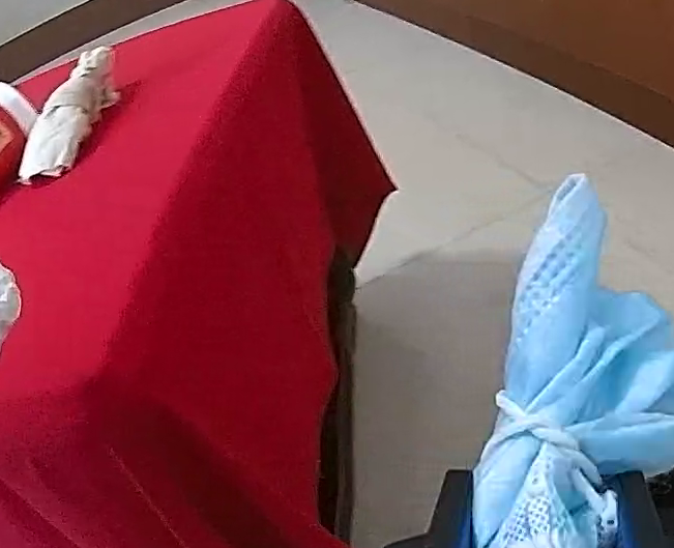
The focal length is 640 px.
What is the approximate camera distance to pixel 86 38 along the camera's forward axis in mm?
2671

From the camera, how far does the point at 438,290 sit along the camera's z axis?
90.5cm

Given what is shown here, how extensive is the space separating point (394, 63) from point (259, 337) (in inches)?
52.30

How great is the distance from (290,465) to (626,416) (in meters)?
0.332

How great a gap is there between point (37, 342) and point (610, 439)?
0.259m

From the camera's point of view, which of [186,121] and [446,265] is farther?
[446,265]

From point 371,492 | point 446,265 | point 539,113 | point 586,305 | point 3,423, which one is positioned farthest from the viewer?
point 539,113

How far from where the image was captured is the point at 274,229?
1.552 ft

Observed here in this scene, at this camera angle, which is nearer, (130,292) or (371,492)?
(130,292)

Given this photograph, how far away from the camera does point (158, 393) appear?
259mm

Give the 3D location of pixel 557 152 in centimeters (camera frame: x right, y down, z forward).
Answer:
(39.7, -22.9, 111.1)

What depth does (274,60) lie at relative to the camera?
1.788 feet

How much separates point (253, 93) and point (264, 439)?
254mm

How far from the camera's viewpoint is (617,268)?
2.792ft

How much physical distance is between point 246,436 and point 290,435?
8.4cm

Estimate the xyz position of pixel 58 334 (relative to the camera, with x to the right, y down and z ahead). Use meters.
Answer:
(-0.132, 0.024, 0.275)

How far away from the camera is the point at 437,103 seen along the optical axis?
4.469ft

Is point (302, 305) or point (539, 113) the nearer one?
point (302, 305)

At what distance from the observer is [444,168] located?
114.9 cm

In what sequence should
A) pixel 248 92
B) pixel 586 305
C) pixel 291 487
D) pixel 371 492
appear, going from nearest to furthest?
pixel 586 305
pixel 291 487
pixel 248 92
pixel 371 492

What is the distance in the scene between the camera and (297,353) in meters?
0.473

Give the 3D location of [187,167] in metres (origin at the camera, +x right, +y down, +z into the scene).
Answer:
(-0.090, -0.062, 0.366)

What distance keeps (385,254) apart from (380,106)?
52.9 cm
